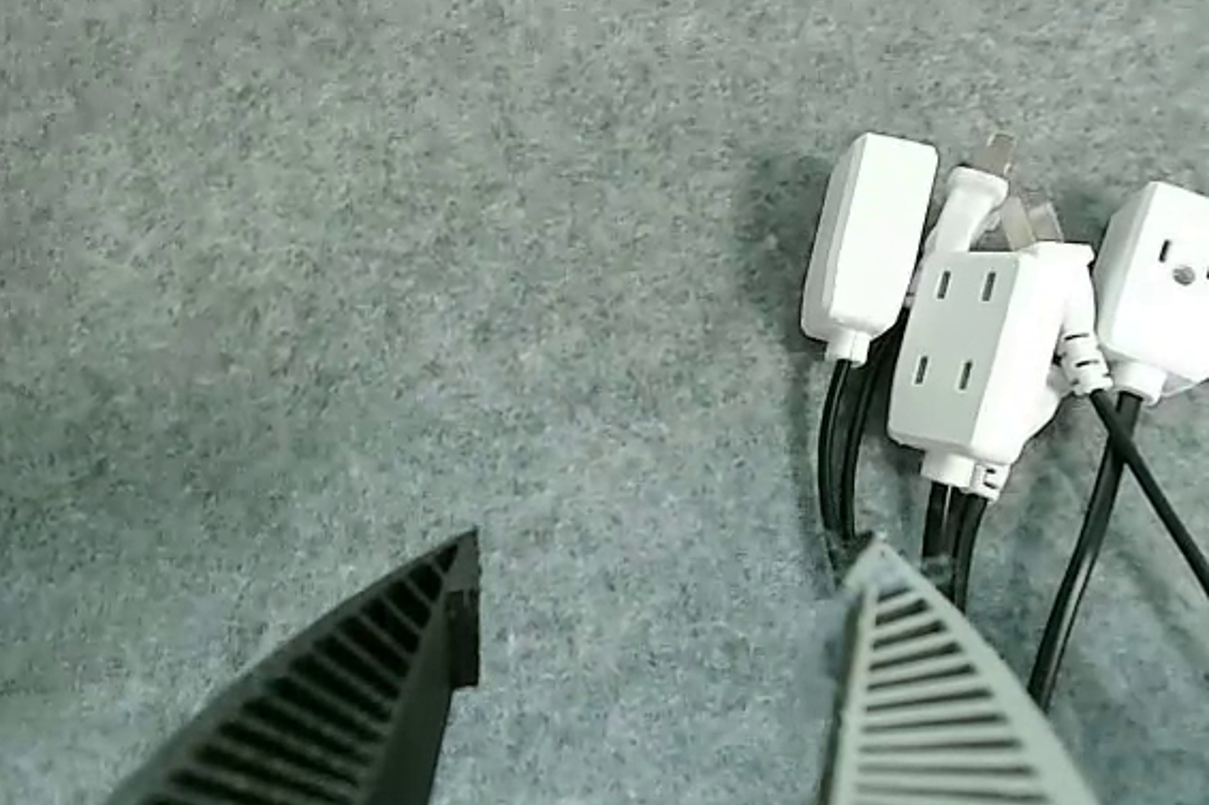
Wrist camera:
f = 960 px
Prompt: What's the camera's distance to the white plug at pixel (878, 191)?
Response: 23 centimeters.

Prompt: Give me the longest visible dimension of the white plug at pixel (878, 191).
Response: 5 centimeters.

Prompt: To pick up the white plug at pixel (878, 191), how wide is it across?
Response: 2 centimeters.

